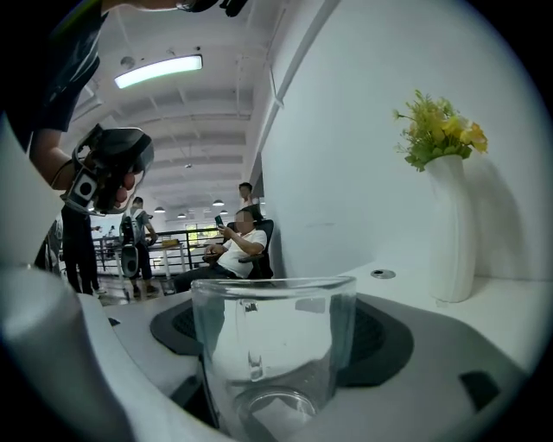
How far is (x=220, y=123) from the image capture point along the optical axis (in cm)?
247.7

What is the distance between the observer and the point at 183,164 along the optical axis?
3709 mm

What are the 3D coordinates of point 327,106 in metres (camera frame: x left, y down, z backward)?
(-0.250, -0.570, -0.500)

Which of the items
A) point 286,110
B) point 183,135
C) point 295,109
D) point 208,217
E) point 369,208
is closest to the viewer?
point 369,208

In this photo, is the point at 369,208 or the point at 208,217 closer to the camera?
the point at 369,208

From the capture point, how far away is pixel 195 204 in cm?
553.7

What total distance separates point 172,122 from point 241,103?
1451 mm

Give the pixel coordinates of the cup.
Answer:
(273,344)

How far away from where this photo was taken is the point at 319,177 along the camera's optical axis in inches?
26.10

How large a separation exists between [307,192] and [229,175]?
529.6cm

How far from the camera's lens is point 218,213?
20.230 ft

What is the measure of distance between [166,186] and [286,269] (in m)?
6.19

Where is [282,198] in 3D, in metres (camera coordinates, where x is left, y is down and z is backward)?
(-0.057, -0.205, -1.196)

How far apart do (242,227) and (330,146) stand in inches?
41.25

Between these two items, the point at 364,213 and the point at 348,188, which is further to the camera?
the point at 348,188

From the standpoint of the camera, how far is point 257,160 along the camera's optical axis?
2098mm

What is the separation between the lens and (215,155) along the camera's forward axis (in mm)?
3988

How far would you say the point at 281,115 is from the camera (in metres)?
1.03
